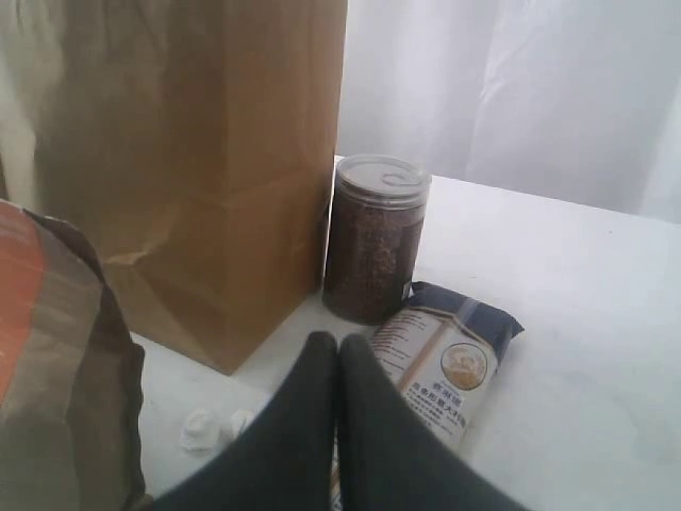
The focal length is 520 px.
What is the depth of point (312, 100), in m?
0.354
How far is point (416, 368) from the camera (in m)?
0.347
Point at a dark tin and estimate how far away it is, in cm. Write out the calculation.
Location: (375, 240)
Opposite edges: (367, 324), (385, 156)
Size in the image = sqrt((385 - 367)**2 + (324 - 156)**2) = 169 px
Physical size ~ 13.8 cm
Depth = focal length * physical size / size in the image = 520 * 13.8 / 169 = 42.5 cm
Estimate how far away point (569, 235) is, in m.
0.612
